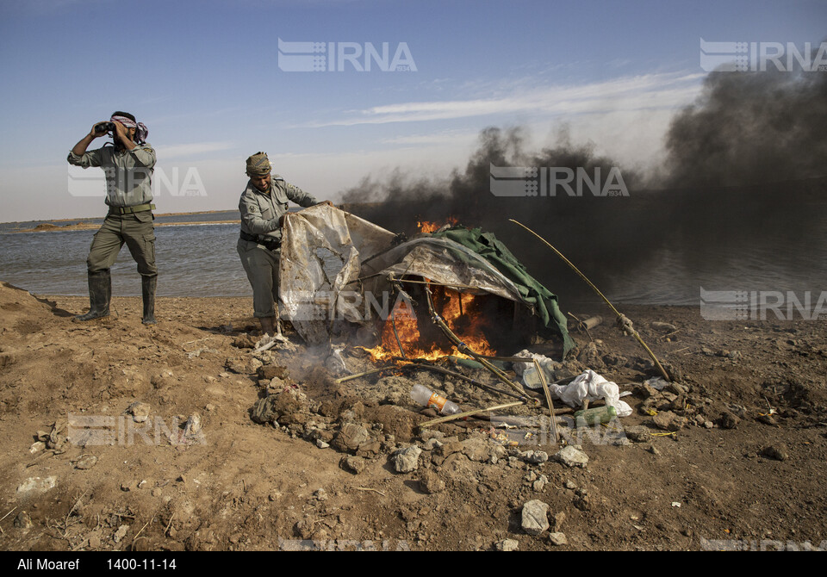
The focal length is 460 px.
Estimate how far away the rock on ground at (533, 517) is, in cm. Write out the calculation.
Edge pixels: (534, 499), (534, 534)
Actual size ≈ 20.2 cm
Apparent size = 534 − 499 = 35 px
Distance = focal length × actual size ÷ apparent size = 460 × 20.2 ÷ 35 = 265.5 cm
